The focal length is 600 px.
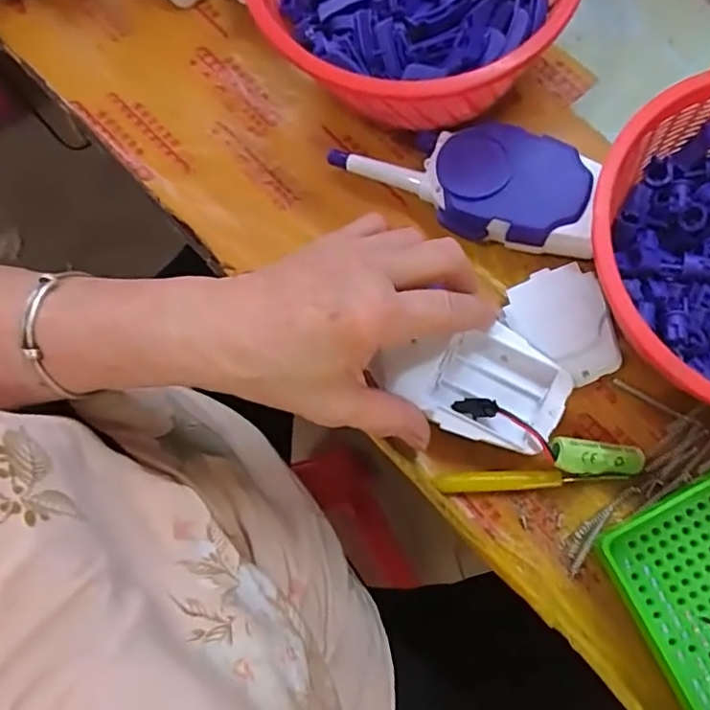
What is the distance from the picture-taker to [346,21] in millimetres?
357

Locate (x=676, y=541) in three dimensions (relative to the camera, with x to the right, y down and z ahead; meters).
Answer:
(0.166, 0.097, 0.285)

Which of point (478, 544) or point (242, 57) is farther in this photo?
point (242, 57)

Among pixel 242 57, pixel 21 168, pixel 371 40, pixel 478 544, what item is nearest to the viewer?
pixel 478 544

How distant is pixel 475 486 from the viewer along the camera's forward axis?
0.31m

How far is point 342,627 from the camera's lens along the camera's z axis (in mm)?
339

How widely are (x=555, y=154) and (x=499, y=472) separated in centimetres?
18.0

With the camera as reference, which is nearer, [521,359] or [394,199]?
[521,359]

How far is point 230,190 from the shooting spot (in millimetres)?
388

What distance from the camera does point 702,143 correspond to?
29.5 centimetres

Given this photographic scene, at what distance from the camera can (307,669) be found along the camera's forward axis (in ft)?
0.94

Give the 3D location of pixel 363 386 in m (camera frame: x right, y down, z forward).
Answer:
(0.006, 0.015, 0.289)

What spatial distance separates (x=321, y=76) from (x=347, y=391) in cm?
16.2

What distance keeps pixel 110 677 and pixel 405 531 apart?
700mm

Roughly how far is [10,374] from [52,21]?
270mm

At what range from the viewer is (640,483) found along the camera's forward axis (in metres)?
0.30

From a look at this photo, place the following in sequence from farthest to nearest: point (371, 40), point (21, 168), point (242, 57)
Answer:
point (21, 168) > point (242, 57) > point (371, 40)

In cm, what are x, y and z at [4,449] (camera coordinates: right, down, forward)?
(-12.6, 3.5, 24.0)

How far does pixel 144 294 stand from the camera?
292 mm

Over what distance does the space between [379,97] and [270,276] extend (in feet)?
0.36

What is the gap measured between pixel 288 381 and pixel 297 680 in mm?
135

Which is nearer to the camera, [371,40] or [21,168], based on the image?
[371,40]

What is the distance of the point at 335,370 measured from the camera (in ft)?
0.88
